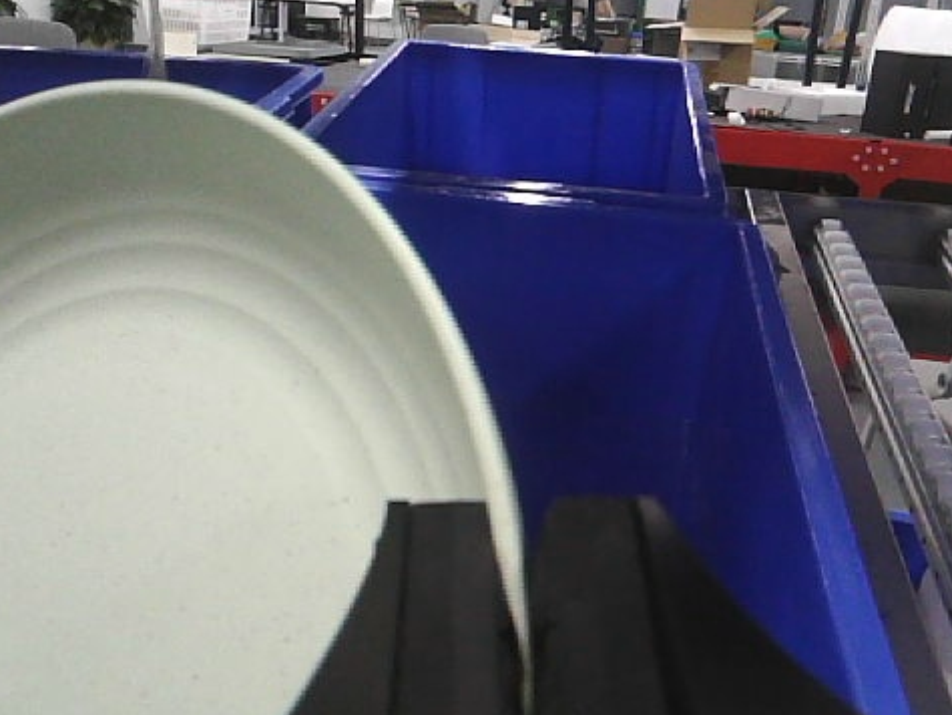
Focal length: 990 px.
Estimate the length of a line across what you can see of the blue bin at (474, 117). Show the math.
Physical size ≈ 33.9 cm
Edge pixels: (330, 105), (712, 137)
Size in the image = sqrt((712 - 330)^2 + (137 - 105)^2) = 383 px
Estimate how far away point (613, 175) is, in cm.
118.5
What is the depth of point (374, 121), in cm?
99.0
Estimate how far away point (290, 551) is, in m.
0.172
